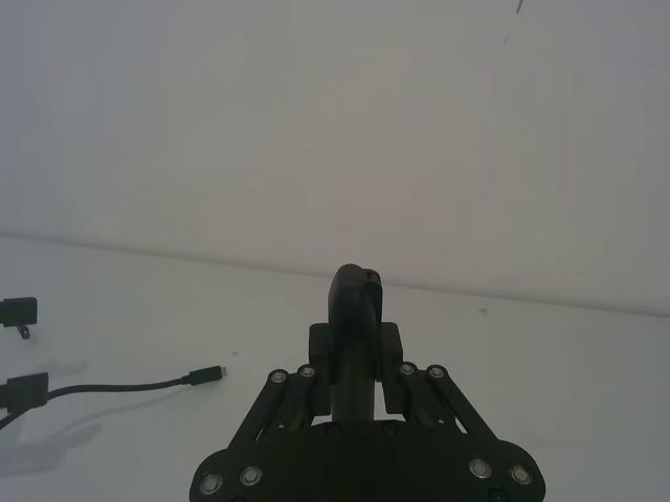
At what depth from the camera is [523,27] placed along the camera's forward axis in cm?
36.7

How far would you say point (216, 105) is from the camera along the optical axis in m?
0.457

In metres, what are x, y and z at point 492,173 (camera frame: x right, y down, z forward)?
(0.165, -0.081, 0.431)

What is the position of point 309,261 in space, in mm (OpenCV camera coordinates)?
(-33, 15, 526)

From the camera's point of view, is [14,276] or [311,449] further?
[14,276]

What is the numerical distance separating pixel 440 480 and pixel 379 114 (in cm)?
38.5

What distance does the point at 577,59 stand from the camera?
0.371 metres

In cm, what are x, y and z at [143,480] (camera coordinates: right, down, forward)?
(-12.8, 15.4, 27.3)

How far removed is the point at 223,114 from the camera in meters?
0.461

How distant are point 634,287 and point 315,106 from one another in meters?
0.407

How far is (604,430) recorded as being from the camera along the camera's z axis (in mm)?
318

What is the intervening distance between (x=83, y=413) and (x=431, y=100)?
41.4 centimetres

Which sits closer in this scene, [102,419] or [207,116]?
[102,419]

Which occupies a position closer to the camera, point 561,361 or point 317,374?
point 317,374

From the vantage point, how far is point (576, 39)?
36.4 cm

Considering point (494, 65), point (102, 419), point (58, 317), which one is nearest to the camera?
point (102, 419)

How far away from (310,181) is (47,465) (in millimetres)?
344

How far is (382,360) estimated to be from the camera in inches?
5.90

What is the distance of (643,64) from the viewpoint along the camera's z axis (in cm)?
36.4

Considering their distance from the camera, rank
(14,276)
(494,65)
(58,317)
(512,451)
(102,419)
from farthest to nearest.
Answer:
(14,276), (58,317), (494,65), (102,419), (512,451)

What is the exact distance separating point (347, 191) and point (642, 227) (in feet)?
1.031

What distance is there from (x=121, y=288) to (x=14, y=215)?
0.835 feet

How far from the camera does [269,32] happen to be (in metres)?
0.412
